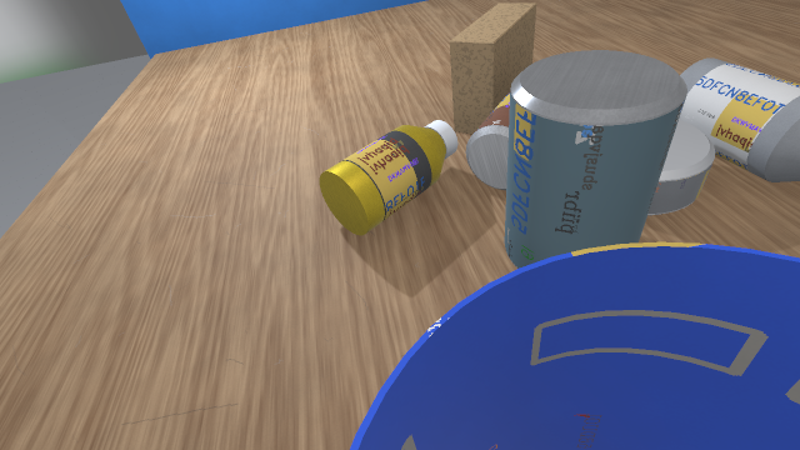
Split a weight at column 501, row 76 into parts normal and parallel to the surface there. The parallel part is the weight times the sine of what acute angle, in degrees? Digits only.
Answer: 90
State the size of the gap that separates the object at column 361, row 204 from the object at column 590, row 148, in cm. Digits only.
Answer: 6.3
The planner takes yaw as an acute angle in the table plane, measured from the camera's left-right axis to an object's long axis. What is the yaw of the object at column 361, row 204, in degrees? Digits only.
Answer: 45
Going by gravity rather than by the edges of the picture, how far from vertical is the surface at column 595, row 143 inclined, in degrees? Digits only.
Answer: 0
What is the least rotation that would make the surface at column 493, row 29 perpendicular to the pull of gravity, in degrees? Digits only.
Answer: 0
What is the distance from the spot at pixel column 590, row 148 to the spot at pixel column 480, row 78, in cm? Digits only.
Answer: 19.1
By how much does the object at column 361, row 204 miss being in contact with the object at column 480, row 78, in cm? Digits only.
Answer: 4.9
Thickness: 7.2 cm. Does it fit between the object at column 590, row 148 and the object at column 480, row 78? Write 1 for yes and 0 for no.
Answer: 1
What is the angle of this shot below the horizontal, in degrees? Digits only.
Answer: 40
